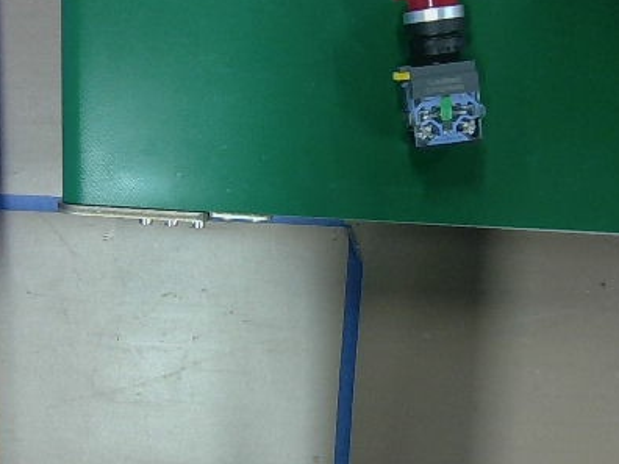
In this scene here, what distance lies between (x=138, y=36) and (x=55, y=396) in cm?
24.6

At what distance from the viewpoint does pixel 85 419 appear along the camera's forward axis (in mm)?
482

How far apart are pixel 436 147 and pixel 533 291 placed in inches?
5.57

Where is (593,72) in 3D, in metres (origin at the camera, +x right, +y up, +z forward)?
(0.148, 0.083, 0.379)

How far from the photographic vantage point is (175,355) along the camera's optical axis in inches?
18.70

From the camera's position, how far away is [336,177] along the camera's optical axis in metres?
0.387

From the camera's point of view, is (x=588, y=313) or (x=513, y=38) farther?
(x=588, y=313)

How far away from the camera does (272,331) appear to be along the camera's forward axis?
472 mm

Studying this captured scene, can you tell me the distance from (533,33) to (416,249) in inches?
5.94

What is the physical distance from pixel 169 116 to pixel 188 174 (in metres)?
0.031

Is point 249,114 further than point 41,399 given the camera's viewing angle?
No

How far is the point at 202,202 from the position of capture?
0.389 meters

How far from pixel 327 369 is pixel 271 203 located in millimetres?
141

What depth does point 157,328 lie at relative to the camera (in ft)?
1.549

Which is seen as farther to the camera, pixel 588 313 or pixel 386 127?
pixel 588 313

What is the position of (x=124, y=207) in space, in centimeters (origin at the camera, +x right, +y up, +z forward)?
(-9.9, 1.3, 38.9)

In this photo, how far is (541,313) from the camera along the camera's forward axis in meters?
0.470

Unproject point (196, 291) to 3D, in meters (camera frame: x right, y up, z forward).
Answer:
(-0.073, -0.038, 0.468)

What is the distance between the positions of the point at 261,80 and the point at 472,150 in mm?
117

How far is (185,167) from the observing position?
38.6 centimetres

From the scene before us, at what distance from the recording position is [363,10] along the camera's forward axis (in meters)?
0.375
